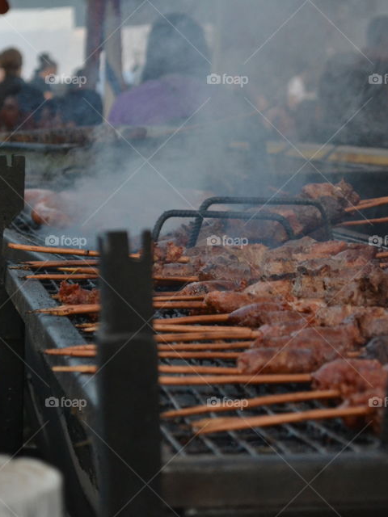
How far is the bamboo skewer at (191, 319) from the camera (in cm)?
289.3
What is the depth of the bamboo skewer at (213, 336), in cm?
267.0
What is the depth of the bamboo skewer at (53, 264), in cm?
369.7
